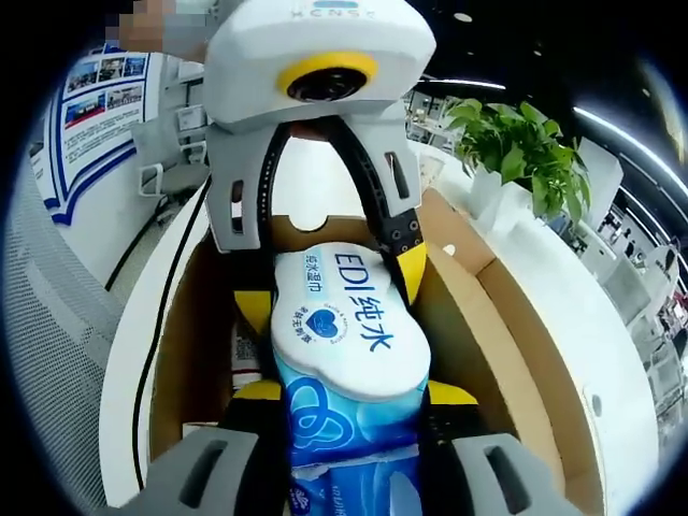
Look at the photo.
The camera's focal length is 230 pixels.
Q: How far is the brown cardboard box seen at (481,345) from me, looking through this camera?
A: 4.0 inches
